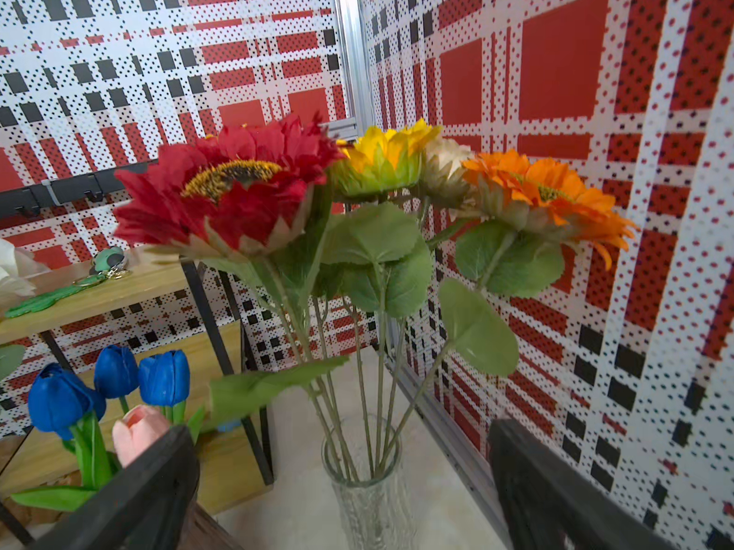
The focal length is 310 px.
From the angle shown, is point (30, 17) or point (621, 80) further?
point (30, 17)

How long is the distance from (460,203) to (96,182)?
19.68 inches

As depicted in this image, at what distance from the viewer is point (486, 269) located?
9.43 inches

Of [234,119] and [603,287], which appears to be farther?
[234,119]

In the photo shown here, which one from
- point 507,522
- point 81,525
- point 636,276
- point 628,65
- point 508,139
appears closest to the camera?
point 81,525

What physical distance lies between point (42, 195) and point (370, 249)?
49.0cm

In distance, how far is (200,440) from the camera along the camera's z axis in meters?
0.550

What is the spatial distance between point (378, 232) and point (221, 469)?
0.490 m

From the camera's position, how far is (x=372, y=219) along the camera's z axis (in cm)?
22.8

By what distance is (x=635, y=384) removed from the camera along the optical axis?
273mm

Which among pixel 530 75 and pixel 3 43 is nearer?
pixel 530 75

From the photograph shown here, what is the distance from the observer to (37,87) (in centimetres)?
38.0

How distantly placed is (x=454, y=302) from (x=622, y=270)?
0.137 metres

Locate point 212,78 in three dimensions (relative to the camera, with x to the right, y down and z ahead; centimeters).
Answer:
(-24.2, -28.7, 46.2)

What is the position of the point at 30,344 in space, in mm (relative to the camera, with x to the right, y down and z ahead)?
(-588, 114, 494)

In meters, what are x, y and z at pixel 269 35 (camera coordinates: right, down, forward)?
(-0.157, -0.355, 0.475)

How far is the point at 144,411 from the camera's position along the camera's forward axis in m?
0.200

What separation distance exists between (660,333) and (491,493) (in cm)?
35.2

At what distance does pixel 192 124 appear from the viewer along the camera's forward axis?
471 millimetres

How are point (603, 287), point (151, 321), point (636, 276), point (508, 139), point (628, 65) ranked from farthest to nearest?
point (151, 321), point (508, 139), point (603, 287), point (636, 276), point (628, 65)

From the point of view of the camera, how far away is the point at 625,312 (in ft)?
0.863

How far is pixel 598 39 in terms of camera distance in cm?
22.4

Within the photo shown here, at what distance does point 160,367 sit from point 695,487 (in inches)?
16.69
